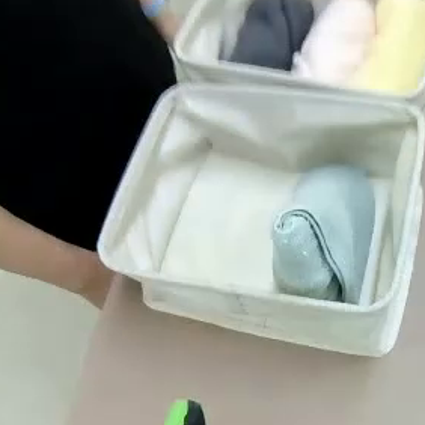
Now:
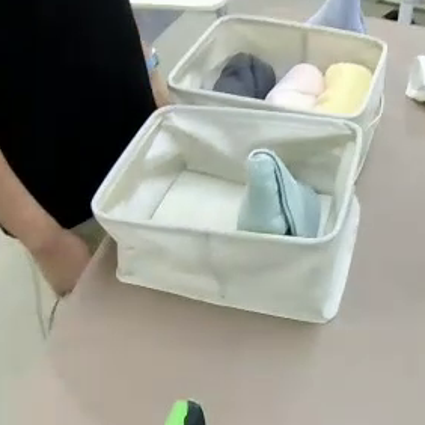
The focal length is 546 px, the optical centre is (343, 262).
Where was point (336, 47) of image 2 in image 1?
out of view
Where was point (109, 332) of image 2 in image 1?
[141, 371]
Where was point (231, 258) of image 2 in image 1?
[268, 310]
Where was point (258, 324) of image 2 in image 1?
[306, 359]
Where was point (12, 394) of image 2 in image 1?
[65, 324]
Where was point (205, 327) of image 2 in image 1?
[247, 363]
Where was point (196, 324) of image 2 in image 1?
[237, 360]
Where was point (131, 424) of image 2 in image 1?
out of view
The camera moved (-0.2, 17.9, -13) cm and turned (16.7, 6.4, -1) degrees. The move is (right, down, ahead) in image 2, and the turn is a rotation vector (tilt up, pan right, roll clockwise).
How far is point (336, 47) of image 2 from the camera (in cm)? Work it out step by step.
In image 1: out of view, so can't triangulate
Estimated depth: about 82.9 cm
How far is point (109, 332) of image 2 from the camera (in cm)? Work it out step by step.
In image 1: (141, 371)
Lens distortion: too large to triangulate
Estimated depth: about 59.5 cm
